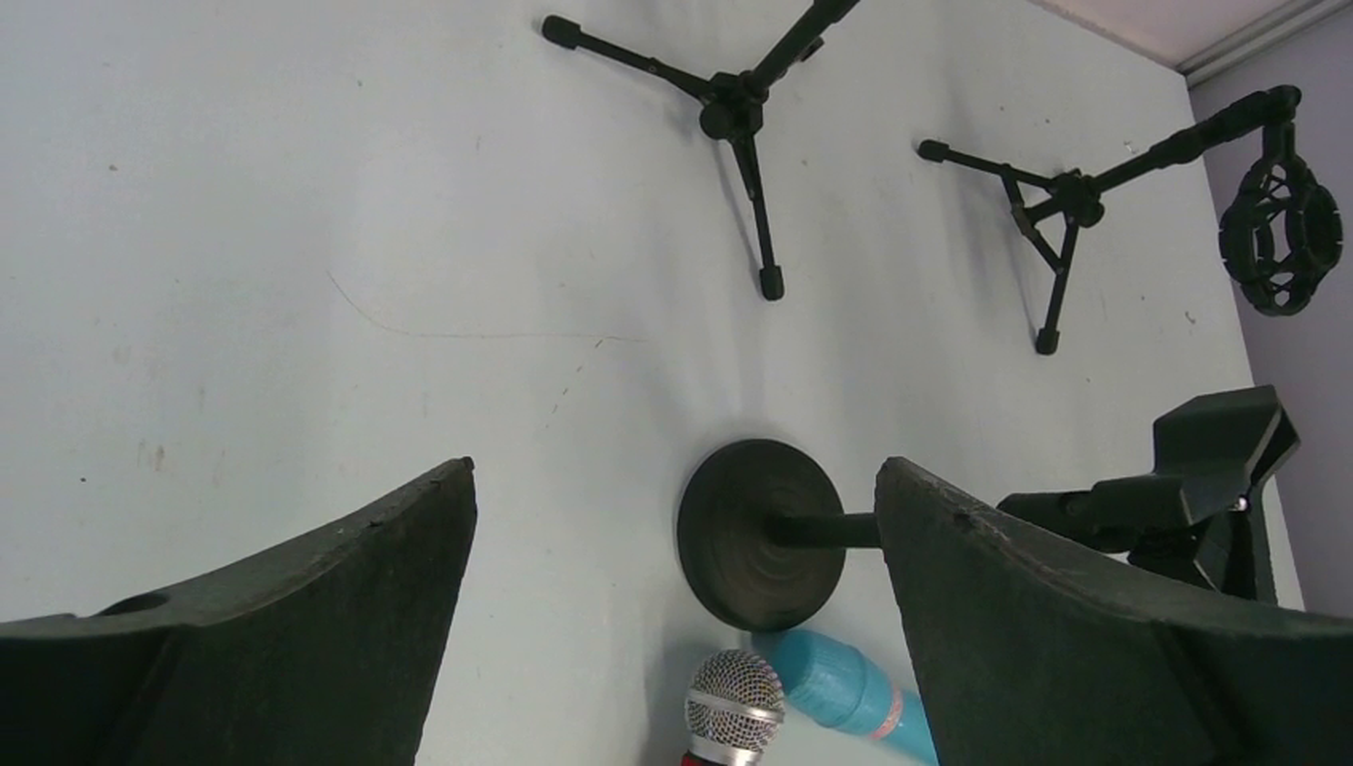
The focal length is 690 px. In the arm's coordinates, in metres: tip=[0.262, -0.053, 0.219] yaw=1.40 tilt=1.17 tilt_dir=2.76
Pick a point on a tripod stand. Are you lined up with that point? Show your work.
Tripod stand: pixel (734, 94)
Where the gripper would land if it went straight down: (484, 522)
Error right in the image ≈ 0.123 m
Error up in the image ≈ 0.256 m
Image right, in the arm's axes = (cos(yaw), sin(yaw)) = (cos(1.40), sin(1.40)) = (0.170, 0.985)
Image up, in the arm's axes = (-sin(yaw), cos(yaw)) = (-0.985, 0.170)
Move = error right * image right + error up * image up = 0.123 * (0.170, 0.985) + 0.256 * (-0.985, 0.170) = (-0.231, 0.165) m
Target = tip + move = (0.262, -0.053) + (-0.231, 0.165) = (0.031, 0.112) m
Length of the move = sqrt((-0.231)^2 + 0.165^2) = 0.284 m
Lined up (within 0.02 m)? 0.284 >= 0.02, so no
